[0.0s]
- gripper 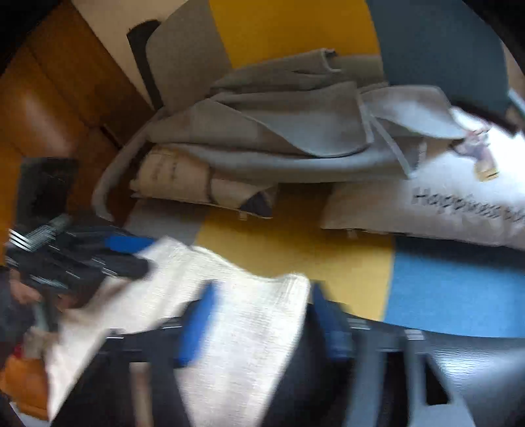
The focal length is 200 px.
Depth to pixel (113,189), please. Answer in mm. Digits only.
526
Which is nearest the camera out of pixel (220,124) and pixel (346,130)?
pixel (346,130)
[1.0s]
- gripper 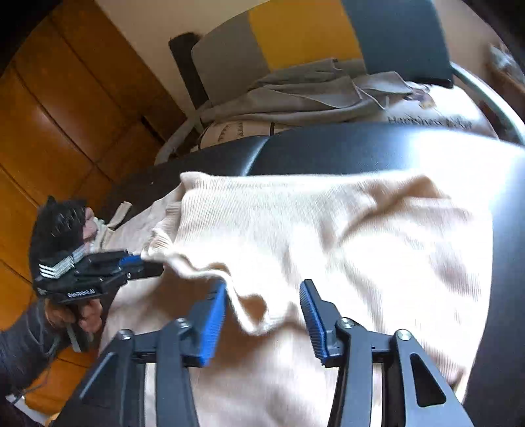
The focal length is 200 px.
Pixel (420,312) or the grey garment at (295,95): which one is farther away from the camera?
grey garment at (295,95)
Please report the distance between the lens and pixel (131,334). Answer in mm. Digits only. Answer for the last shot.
67
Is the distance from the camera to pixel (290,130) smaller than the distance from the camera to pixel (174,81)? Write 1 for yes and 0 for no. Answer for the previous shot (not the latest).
1
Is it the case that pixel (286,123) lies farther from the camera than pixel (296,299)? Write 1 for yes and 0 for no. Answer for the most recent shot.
1
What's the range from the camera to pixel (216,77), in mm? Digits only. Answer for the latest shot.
742
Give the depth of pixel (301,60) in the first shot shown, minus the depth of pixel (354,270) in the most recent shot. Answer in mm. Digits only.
111
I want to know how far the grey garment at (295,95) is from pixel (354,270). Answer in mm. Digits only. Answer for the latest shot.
566
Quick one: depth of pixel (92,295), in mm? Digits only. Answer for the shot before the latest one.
143
